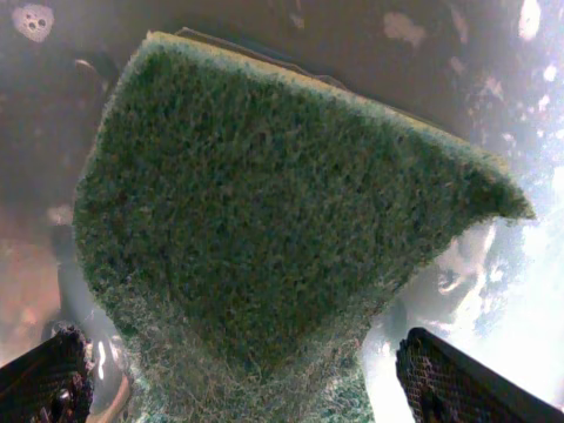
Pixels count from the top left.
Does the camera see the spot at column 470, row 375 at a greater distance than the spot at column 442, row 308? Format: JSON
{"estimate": false}

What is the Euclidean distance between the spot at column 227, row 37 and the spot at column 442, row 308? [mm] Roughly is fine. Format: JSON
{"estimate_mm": 83}

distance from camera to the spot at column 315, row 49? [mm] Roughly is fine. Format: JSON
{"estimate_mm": 77}

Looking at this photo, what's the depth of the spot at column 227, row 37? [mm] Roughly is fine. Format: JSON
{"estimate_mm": 74}

